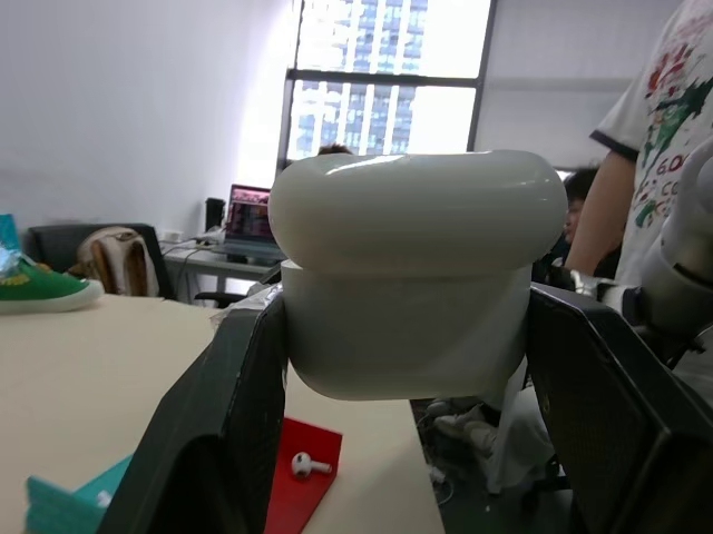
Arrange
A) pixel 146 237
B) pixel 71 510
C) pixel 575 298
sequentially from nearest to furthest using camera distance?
pixel 575 298 < pixel 71 510 < pixel 146 237

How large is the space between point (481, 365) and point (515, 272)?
0.066 ft

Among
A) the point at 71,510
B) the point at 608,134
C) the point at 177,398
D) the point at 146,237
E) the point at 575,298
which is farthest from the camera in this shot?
the point at 146,237

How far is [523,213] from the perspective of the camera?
76 millimetres

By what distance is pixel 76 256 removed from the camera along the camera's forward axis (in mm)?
1032

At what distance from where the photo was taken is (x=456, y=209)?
75mm

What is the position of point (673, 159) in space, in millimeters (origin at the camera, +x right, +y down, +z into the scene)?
(364, -130, 495)

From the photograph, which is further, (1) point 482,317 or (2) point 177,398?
(1) point 482,317

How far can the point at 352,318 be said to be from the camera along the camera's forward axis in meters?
0.088

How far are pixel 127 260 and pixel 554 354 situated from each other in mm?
1167

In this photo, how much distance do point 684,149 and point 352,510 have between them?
507 mm

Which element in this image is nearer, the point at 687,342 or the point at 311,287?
the point at 311,287

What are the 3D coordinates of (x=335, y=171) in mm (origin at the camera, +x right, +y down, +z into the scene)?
(-3, -17, 75)

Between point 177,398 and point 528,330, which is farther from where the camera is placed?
point 528,330

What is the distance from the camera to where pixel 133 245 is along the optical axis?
3.630 feet

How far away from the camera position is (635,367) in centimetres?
6.3

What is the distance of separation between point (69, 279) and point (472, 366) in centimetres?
82.5

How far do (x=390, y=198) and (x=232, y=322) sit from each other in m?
0.036

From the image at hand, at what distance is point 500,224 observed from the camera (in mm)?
76

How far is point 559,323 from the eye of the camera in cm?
8.0

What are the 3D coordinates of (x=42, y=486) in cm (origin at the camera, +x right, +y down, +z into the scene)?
(-17.7, 12.2, 24.8)

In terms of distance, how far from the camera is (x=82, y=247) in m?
1.020
